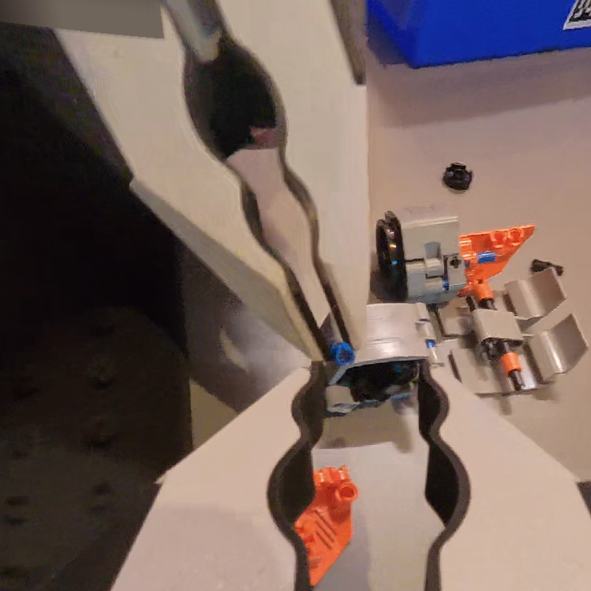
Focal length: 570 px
Please tell me the depth of pixel [280, 461] as seen from the camera. No need to be exact. Reply in plain English. Answer: That's 9 cm.
Pixel [18, 81] is how far from the camera? No need to be exact. Reply in plain English. Answer: I'd estimate 30 cm.
How far does the camera sit from pixel [327, 61]? No need to be exact. Reply in plain English. Answer: It's 15 cm away.
Would pixel [410, 86] be farther from the viewpoint than pixel [62, 411]? True or false? Answer: true
How far back from the lens is pixel [576, 244]? No need to be exact. Reply in plain English. Answer: Maybe 30 cm.
